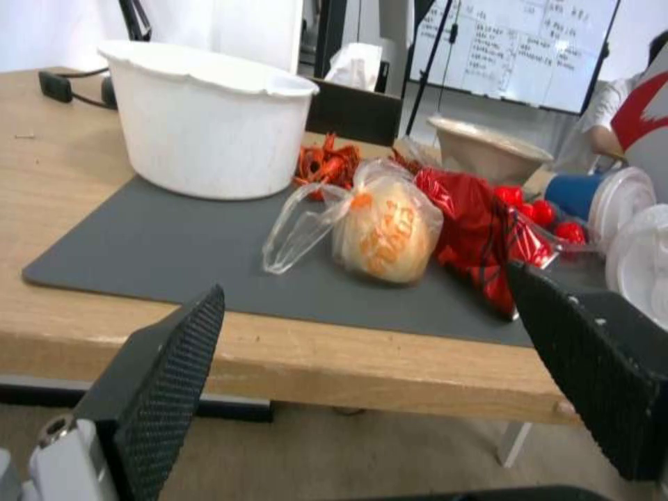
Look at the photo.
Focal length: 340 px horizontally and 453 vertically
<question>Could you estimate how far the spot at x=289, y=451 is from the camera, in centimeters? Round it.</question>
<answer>Roughly 100 cm.</answer>
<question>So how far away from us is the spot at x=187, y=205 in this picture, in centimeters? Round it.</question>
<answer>The depth is 31 cm.</answer>
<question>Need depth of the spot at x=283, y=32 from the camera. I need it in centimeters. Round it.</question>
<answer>Close to 67 cm.</answer>
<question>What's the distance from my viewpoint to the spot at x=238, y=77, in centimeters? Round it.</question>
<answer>Somewhere near 46 cm.</answer>
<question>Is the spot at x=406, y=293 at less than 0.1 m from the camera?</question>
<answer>No.</answer>
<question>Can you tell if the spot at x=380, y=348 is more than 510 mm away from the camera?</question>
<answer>No.</answer>
